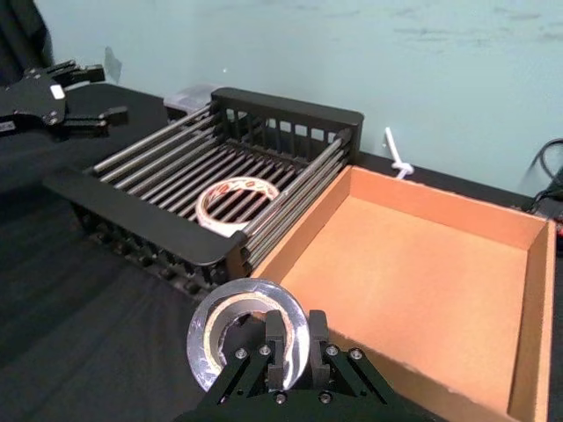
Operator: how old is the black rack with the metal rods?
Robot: Can't tell its age from a photo.
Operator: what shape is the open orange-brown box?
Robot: It's a shallow rectangular box with an open top.
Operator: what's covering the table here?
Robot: The table is covered with a black cloth.
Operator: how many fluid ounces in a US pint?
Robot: There are 16 US fluid ounces in a US pint.
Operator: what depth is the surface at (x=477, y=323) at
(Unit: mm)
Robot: Roughly 274 mm.
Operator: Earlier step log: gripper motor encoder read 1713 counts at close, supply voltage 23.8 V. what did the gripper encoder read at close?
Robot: 1713 counts
